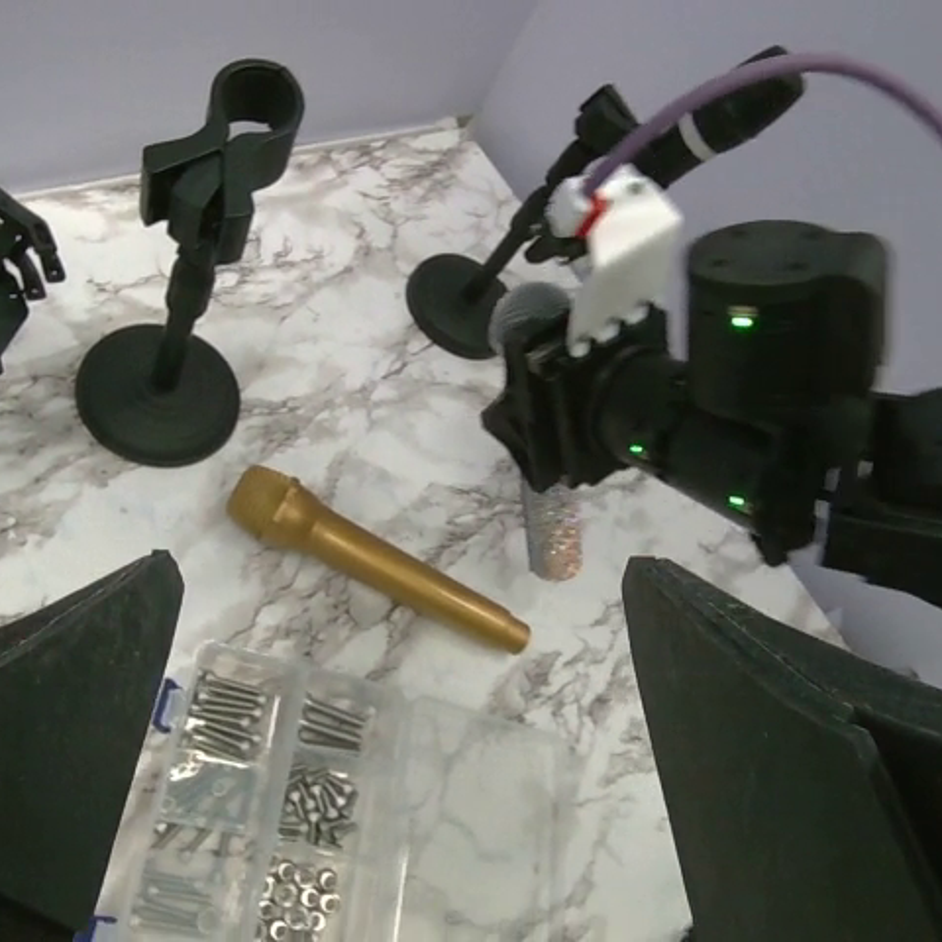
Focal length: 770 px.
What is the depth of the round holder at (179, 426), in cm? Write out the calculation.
Physical span: about 10.6 cm
Opposite edges: (79, 375), (236, 419)
Apparent span = sqrt((236 - 79)^2 + (419 - 375)^2) = 163 px
Distance = focal length * physical span / apparent span = 770 * 10.6 / 163 = 50.1 cm
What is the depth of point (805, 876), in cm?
7.8
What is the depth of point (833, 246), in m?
0.274
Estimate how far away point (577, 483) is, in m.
0.418
